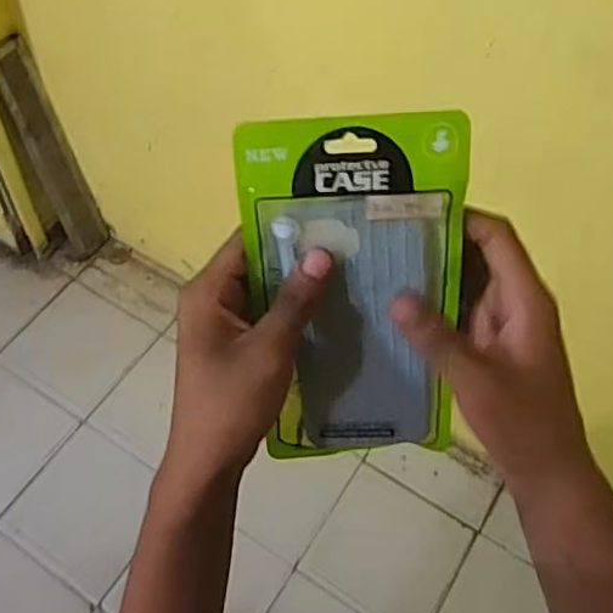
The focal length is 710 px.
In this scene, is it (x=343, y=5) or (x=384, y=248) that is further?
(x=343, y=5)

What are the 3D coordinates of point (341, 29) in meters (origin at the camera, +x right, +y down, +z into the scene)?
(0.052, -0.420, 1.084)

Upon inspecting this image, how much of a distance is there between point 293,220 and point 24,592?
4.688 feet

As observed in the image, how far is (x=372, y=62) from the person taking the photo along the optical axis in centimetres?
109.6

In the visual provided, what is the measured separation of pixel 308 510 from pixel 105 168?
3.326ft

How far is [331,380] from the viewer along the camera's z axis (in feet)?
1.366

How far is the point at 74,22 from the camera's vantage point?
147.0 centimetres

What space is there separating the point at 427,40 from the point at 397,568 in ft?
3.857

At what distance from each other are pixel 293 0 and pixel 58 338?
1.107m

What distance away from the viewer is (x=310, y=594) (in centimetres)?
153.6

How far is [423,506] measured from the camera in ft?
5.426

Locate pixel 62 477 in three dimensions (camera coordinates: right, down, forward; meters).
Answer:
(-0.569, 0.399, 1.615)

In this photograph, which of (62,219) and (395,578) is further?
(62,219)

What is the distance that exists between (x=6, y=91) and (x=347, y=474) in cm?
120.0

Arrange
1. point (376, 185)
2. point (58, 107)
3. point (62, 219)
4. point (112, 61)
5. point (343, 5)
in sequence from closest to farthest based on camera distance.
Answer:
point (376, 185) < point (343, 5) < point (112, 61) < point (58, 107) < point (62, 219)

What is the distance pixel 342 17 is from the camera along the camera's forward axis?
1069 millimetres

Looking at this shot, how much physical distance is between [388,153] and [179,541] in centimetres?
22.8

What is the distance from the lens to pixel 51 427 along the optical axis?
66.55 inches

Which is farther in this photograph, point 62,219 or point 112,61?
point 62,219

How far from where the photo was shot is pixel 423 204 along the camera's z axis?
35.6 cm

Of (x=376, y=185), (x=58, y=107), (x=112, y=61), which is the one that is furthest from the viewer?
(x=58, y=107)

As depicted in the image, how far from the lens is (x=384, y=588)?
5.416ft

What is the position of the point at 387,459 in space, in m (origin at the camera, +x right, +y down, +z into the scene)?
(0.195, 0.371, 1.721)
